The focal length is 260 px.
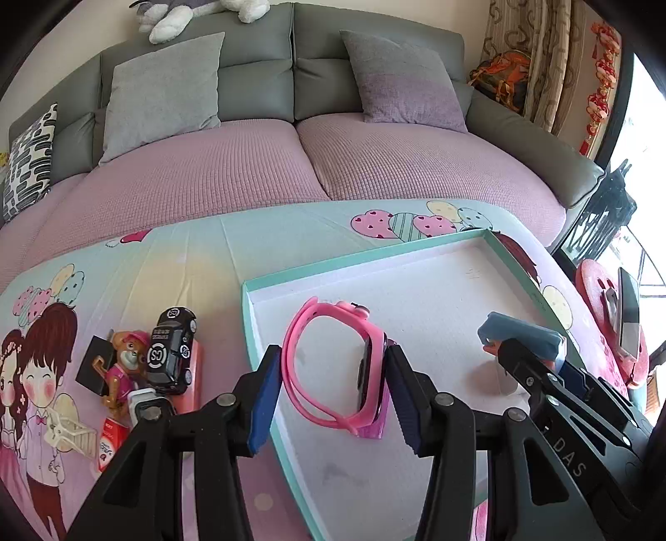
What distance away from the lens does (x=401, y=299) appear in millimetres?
235

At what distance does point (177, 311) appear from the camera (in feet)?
0.584

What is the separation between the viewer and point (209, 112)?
0.531 m

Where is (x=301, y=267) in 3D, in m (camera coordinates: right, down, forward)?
(-0.025, -0.016, 0.214)

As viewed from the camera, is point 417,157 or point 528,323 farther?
point 417,157

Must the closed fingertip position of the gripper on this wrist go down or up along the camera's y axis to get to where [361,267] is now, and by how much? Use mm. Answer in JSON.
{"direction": "up", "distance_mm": 53}

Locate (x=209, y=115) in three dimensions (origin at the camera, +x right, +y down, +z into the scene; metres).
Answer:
(-0.340, -0.476, 0.536)

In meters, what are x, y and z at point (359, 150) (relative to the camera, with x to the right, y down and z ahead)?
(0.056, -0.278, 0.468)

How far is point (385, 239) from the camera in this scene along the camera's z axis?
0.940ft

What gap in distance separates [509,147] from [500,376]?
0.912 metres

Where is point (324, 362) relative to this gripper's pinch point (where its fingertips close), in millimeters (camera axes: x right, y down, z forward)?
(-5, 24, 64)

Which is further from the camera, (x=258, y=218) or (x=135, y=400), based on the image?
(x=258, y=218)

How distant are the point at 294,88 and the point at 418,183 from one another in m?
0.610

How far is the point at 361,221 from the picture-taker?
0.307 metres

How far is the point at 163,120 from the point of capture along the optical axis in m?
0.473

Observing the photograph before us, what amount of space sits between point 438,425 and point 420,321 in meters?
0.160

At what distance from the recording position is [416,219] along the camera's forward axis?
0.317m

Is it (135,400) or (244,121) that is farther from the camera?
(244,121)

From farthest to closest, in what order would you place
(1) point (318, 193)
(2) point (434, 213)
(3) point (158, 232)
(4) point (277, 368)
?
(1) point (318, 193), (2) point (434, 213), (3) point (158, 232), (4) point (277, 368)

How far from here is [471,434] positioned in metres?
0.057

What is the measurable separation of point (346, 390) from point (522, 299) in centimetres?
22.9

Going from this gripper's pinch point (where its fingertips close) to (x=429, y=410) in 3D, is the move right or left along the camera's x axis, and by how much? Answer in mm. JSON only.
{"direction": "right", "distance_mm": 32}

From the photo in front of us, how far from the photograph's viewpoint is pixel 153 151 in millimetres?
456

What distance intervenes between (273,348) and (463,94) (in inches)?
47.55

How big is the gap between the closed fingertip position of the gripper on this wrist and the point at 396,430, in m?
0.091

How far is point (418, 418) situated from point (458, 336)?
0.552 feet

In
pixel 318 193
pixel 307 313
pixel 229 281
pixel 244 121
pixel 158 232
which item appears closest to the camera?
pixel 307 313
